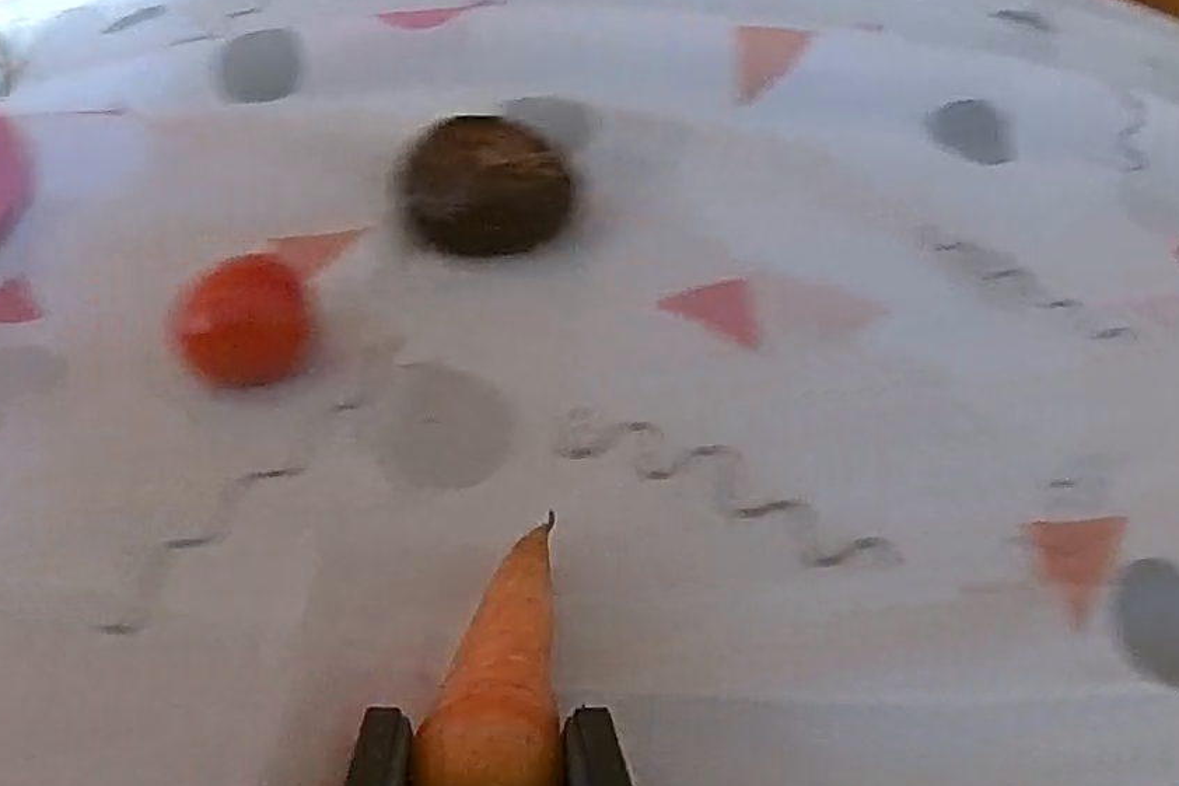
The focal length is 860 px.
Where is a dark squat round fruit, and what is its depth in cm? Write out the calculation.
Location: (483, 185)
Opposite edges: (396, 185), (574, 185)
Apparent size = 574 - 396 = 178 px
True size: about 4.3 cm
Distance = focal length * true size / apparent size = 860 * 4.3 / 178 = 20.8 cm
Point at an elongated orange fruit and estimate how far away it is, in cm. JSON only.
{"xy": [483, 754], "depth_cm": 11.1}
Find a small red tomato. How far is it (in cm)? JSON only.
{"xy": [241, 325], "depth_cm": 16.8}
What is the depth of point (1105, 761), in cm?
11.7
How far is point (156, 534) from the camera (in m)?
0.156
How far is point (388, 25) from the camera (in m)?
0.243
